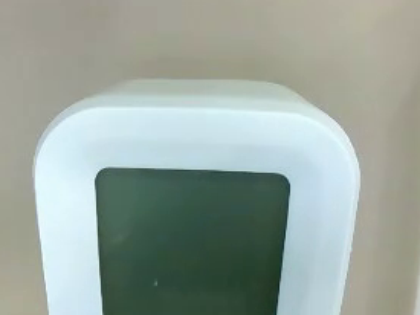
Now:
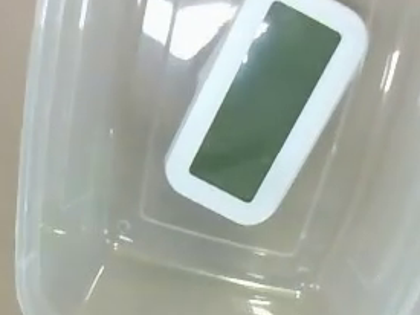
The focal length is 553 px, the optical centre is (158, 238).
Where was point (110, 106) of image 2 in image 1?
out of view
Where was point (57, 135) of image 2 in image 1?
out of view
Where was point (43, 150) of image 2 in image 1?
out of view
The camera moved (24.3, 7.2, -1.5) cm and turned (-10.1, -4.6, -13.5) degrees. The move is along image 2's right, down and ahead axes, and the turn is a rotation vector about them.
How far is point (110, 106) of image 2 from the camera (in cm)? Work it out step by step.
In image 1: out of view, so can't triangulate
Estimated depth ~ 35.2 cm
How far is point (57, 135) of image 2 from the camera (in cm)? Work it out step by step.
In image 1: out of view, so can't triangulate
Estimated depth ~ 28.7 cm
